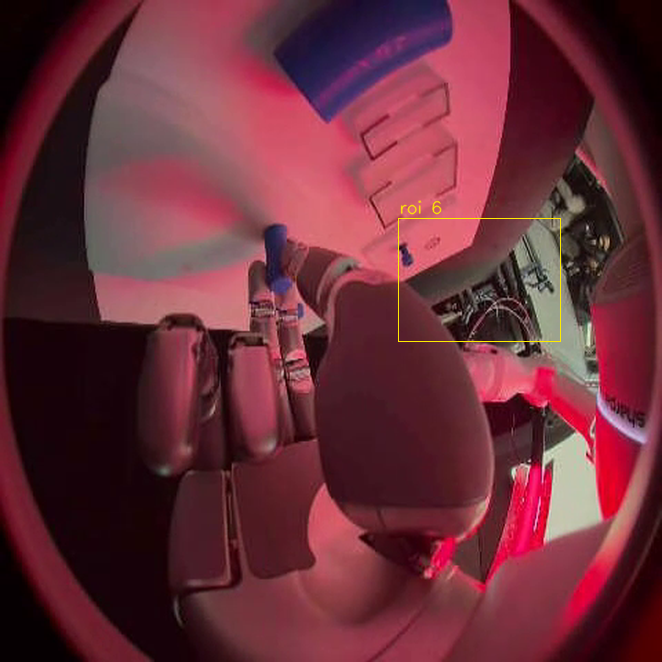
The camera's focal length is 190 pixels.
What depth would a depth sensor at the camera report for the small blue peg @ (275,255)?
Close to 4.8 inches.
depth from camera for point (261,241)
It's about 5.6 inches away.
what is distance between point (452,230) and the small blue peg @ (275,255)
approx 9.1 inches
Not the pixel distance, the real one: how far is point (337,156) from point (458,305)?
Around 65.2 inches.
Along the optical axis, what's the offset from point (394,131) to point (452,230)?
About 4.9 inches.
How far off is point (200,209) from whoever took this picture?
About 3.7 inches from the camera.
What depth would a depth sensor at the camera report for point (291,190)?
Point (291,190) sits about 4.3 inches away.
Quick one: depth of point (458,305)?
The depth is 52.3 inches.
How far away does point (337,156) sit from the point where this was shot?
That's 3.8 inches.
